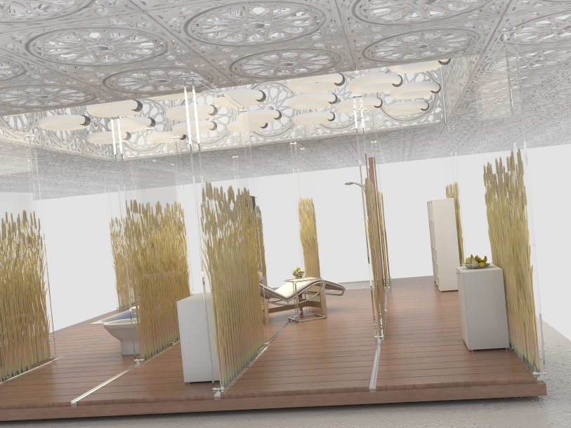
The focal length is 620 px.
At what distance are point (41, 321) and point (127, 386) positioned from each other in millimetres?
1959

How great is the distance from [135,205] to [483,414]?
163 inches

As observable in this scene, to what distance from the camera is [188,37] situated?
4.77m

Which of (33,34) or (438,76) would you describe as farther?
(438,76)

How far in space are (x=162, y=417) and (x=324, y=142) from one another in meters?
7.78

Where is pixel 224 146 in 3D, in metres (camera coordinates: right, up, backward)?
(-0.56, 0.62, -5.78)

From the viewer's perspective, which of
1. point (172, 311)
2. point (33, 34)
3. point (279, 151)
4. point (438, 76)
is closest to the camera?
point (33, 34)

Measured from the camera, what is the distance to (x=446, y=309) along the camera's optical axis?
8112 millimetres

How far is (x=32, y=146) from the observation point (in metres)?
7.18

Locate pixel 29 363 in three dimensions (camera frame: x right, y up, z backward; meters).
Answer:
(-2.73, -1.60, -6.69)

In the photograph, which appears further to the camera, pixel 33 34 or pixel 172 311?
pixel 172 311

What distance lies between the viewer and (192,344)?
17.8ft

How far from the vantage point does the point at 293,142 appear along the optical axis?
11.5 metres

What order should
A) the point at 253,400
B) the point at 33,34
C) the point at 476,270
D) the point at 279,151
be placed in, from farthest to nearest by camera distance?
the point at 279,151 > the point at 476,270 > the point at 253,400 > the point at 33,34

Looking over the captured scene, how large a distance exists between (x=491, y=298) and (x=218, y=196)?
2613mm

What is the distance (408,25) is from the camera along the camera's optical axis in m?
4.95

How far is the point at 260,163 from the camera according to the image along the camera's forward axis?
1498 cm

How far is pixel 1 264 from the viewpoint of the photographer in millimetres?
6420

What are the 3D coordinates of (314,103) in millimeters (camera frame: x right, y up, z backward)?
(433, 1654, -9353)

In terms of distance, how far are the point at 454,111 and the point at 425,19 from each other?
4983mm

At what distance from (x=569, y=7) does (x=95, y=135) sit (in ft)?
25.4

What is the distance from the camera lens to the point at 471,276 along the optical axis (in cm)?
559

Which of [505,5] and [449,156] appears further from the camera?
[449,156]
